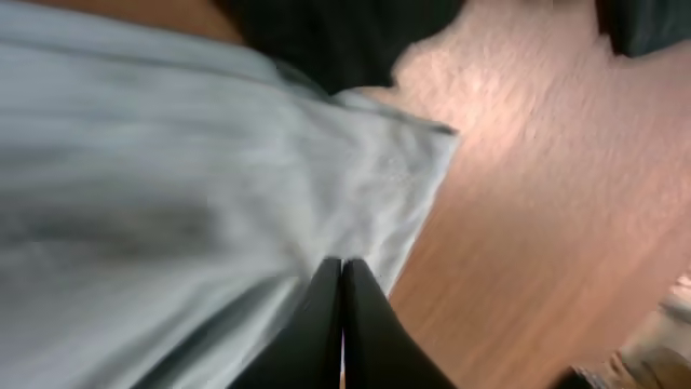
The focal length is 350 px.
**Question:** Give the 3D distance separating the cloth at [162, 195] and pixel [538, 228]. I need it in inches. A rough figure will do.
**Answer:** It's about 8 inches.

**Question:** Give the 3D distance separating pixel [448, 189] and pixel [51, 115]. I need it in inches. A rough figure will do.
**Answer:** It's about 6 inches.

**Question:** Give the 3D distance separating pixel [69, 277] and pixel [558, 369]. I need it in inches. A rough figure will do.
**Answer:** It's about 13 inches.

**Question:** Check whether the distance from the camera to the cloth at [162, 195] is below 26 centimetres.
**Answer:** Yep

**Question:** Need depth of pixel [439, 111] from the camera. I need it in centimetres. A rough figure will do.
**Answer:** 14 centimetres, roughly.

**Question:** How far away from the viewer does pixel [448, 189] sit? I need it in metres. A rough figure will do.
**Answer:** Maybe 0.16 metres.

